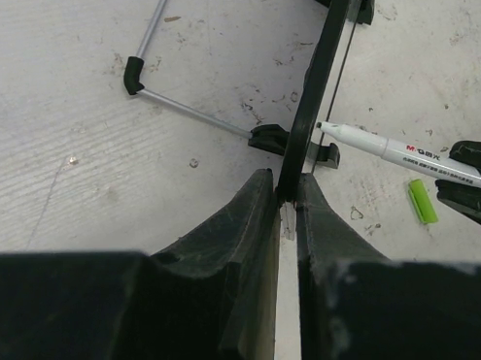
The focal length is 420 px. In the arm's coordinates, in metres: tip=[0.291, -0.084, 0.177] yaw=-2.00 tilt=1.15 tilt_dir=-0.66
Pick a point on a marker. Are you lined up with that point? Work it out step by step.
Marker: at (401, 153)
Going straight down, the gripper lands at: (186, 201)
Offset right in the image ≈ 0.054 m
Offset up in the image ≈ 0.014 m
Image right, in the arm's axes = (cos(yaw), sin(yaw)) = (cos(-2.00), sin(-2.00)) = (-0.416, -0.909)
Image up, in the arm's axes = (-sin(yaw), cos(yaw)) = (0.909, -0.416)
Move = offset right × image right + offset up × image up = 0.054 × (-0.416, -0.909) + 0.014 × (0.909, -0.416) = (-0.010, -0.055) m
Target = tip + move = (0.291, -0.084) + (-0.010, -0.055) = (0.281, -0.139) m
Length of the move = √((-0.010)² + (-0.055)²) = 0.056 m
Lined up (within 0.02 m)? 0.056 ≥ 0.02, so no
